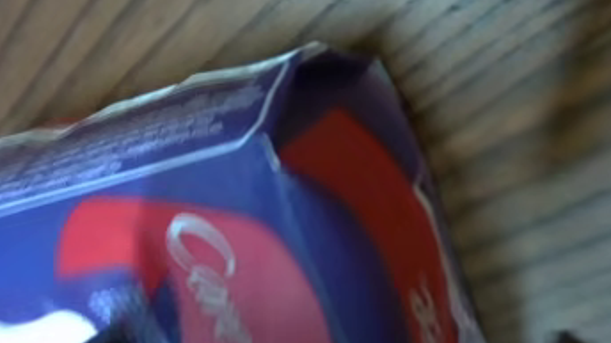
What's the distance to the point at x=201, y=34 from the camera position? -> Its depth is about 13.0cm.
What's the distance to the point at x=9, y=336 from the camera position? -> Its depth is about 10.3cm.
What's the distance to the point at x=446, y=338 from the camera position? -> Its depth is about 10.4cm.
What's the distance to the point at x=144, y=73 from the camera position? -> Its depth is about 14.0cm.
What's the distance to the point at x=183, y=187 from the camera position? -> Its depth is about 8.1cm.
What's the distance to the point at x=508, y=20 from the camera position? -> Its depth is about 10.6cm.
